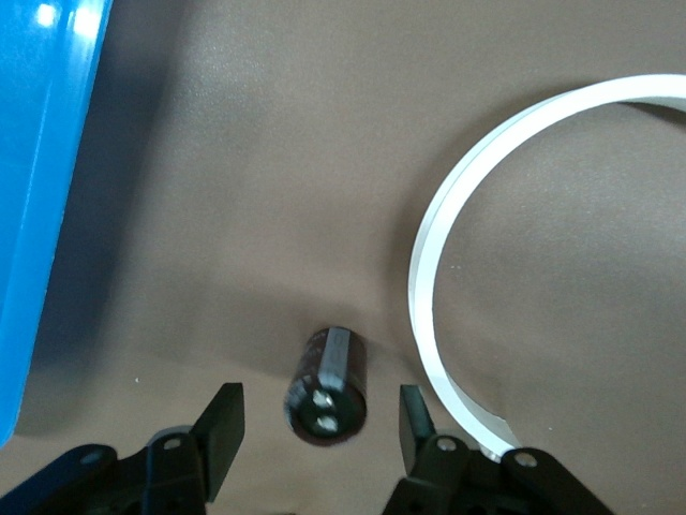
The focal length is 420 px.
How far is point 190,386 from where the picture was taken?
197 mm

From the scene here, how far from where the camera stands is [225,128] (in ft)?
0.549

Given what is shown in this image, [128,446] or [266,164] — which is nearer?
[266,164]

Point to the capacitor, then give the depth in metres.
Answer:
(328, 385), 0.140 metres

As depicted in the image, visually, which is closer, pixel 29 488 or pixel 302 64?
pixel 29 488

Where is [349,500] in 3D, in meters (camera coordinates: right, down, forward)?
(0.002, 0.122, 0.211)

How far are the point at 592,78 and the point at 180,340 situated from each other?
8.05 inches

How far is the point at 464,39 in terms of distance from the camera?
0.514 feet

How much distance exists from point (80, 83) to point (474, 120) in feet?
0.461

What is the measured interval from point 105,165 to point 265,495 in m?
0.175

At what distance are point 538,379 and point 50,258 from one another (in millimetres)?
208

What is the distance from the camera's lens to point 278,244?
17.9 centimetres

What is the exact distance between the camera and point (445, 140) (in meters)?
0.166

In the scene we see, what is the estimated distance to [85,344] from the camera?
0.632 feet

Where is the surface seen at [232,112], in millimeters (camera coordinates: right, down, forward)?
(-46, -60, 166)

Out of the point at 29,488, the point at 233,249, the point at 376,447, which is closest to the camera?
the point at 29,488

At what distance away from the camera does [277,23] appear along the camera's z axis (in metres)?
0.157

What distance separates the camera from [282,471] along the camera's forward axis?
0.208m
